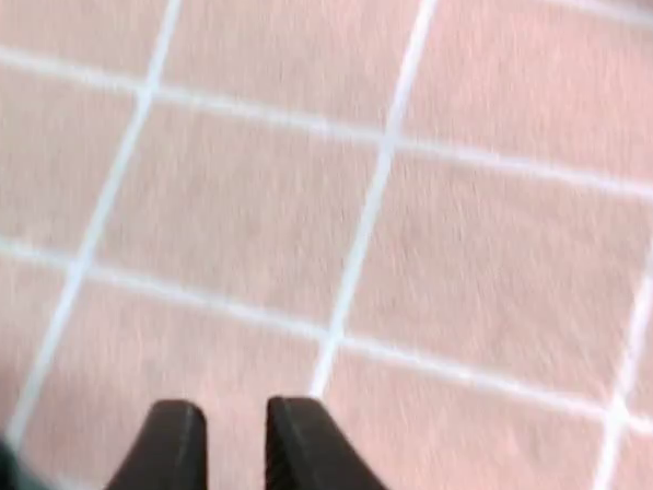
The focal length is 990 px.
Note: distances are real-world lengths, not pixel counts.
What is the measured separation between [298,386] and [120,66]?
73mm

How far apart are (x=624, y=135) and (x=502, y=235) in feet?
0.099

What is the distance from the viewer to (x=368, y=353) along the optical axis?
0.174m

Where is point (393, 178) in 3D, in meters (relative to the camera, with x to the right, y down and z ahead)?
(0.012, -0.012, 0.185)

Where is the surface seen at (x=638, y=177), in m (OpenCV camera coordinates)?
(0.055, -0.012, 0.186)

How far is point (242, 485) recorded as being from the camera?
0.166 m

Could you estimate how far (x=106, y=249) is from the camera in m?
0.179

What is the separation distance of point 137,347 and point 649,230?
0.302 ft

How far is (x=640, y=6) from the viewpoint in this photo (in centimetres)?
19.9

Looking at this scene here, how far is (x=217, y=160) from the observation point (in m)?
0.186

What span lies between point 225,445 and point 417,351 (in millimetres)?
37

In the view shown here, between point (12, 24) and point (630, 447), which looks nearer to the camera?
point (630, 447)

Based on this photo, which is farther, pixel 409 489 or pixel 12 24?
pixel 12 24

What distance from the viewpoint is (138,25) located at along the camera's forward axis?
196mm

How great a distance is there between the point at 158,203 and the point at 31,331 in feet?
0.108

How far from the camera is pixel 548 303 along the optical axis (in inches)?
7.01

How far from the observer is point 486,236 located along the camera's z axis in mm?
182

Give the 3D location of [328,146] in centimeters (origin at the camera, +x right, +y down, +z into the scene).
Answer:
(0.0, -1.9, 18.7)

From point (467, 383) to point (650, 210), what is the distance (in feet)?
0.150

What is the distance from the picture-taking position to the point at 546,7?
0.651 ft
